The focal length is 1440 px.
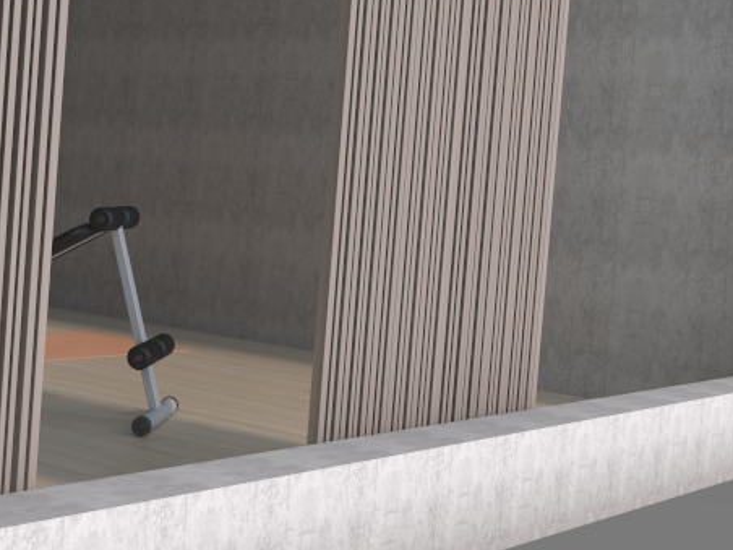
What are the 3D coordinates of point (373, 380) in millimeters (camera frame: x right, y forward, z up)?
(16, 3687, -267)

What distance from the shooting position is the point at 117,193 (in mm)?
8306

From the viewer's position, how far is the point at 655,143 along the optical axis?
648cm

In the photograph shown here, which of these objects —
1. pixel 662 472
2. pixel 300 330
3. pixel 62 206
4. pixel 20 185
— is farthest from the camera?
pixel 62 206

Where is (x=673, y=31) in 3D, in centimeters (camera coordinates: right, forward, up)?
(132, 643, 106)

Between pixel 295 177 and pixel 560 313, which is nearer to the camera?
pixel 560 313

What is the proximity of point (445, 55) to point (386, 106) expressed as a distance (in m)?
0.29

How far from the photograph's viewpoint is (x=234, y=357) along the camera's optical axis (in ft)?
22.9

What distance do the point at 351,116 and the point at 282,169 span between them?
13.6 ft

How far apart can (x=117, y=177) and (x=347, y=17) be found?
5043 mm

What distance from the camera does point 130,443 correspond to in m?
4.60

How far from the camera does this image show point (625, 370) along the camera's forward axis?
21.5 ft

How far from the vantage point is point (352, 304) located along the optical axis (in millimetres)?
3577

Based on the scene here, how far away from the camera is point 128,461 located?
4.32 m

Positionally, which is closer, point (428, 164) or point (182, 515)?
point (182, 515)

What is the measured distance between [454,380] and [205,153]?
13.7 feet

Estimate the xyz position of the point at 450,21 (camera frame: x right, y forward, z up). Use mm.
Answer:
(217, 3823, 666)

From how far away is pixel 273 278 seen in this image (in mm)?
7664

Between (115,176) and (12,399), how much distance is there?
576 cm

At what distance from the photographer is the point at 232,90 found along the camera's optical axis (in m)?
7.81

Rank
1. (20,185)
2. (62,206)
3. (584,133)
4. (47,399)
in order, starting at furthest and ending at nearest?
(62,206) > (584,133) > (47,399) > (20,185)

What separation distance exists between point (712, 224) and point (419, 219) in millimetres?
2853

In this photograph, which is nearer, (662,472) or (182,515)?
(182,515)
